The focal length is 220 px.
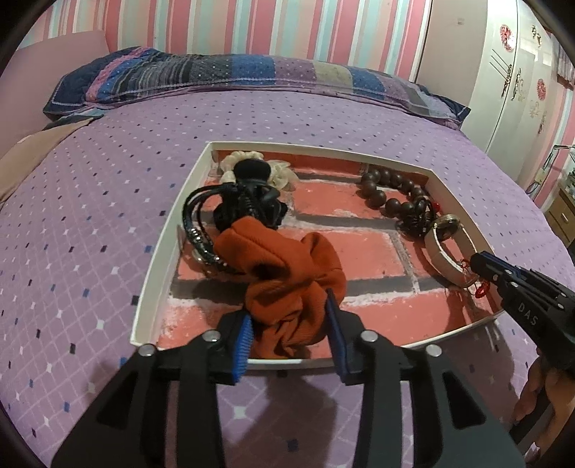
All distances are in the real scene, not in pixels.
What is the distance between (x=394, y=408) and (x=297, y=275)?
0.070 meters

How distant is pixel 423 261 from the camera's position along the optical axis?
0.646ft

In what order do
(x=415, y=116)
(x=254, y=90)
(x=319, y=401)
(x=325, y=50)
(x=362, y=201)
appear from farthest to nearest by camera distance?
1. (x=325, y=50)
2. (x=415, y=116)
3. (x=254, y=90)
4. (x=362, y=201)
5. (x=319, y=401)

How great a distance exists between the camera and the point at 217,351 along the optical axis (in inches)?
2.81

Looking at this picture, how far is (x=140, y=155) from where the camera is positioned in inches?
11.32

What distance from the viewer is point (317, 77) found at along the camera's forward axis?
27.87 inches

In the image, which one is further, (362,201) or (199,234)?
(362,201)

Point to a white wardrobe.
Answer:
(510, 72)

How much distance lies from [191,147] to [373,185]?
0.277 meters

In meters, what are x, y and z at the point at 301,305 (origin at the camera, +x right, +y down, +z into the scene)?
(0.007, 0.034, 0.106)

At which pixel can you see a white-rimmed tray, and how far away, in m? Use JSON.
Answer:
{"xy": [168, 230], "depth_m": 0.149}

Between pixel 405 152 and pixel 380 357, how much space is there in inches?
18.39

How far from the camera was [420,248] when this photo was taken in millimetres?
209

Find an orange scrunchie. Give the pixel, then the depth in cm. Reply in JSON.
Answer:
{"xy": [287, 273], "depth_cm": 10.0}

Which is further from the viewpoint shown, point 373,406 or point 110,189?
point 110,189

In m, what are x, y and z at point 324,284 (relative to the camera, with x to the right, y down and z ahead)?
(0.021, 0.027, 0.121)

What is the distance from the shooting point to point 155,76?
0.580 metres

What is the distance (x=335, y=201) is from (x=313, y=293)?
15.7 centimetres

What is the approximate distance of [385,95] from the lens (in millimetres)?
784

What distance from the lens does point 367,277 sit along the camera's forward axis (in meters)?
0.177
